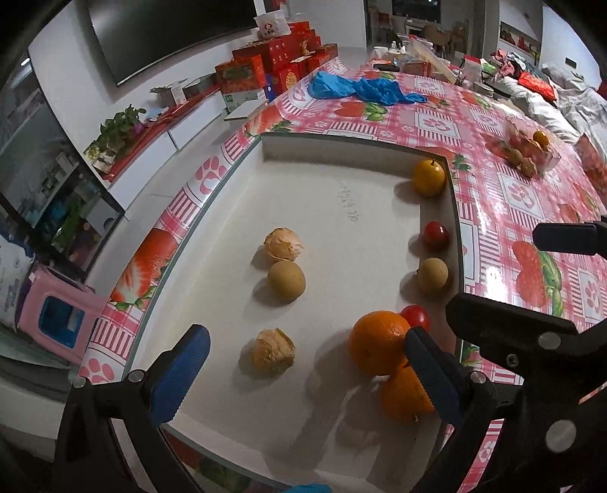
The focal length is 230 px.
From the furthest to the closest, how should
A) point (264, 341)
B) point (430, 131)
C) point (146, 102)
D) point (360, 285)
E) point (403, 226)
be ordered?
point (146, 102), point (430, 131), point (403, 226), point (360, 285), point (264, 341)

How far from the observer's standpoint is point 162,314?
6.14 inches

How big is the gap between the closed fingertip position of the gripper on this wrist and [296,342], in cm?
3.3

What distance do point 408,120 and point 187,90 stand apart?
1.803 m

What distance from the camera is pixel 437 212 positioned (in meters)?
0.193

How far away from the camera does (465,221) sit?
19.2 centimetres

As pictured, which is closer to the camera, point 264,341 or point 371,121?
point 264,341

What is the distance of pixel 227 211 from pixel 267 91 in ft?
5.957

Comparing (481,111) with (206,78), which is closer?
(481,111)

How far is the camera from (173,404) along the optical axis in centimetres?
6.4

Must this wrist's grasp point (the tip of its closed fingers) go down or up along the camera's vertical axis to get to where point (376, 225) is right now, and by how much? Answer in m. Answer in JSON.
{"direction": "up", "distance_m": 0.064}

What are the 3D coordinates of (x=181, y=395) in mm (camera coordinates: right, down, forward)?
(-48, 53, 71)

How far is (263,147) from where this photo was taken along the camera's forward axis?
0.829 ft

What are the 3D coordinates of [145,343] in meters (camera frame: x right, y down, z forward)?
(-0.121, 0.064, 0.138)

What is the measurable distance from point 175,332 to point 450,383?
0.623 feet

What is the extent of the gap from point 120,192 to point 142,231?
311mm

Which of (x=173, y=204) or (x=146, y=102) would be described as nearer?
(x=173, y=204)

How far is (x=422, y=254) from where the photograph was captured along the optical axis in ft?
0.580

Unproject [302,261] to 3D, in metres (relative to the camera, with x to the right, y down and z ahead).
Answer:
(-0.003, 0.002, 0.186)

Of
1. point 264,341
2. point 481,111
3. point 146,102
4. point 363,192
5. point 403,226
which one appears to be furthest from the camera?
point 146,102

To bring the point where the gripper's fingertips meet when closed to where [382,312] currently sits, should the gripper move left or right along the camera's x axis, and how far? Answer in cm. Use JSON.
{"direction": "right", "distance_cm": 4.5}

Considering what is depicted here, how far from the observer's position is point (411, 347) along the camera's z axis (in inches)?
3.84

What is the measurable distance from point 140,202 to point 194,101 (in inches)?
31.84

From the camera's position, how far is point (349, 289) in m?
0.170

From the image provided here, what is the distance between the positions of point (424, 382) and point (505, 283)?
152 mm

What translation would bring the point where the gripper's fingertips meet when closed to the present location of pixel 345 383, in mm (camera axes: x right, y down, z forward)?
(26, 46, 6)

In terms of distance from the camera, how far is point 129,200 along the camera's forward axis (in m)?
1.070
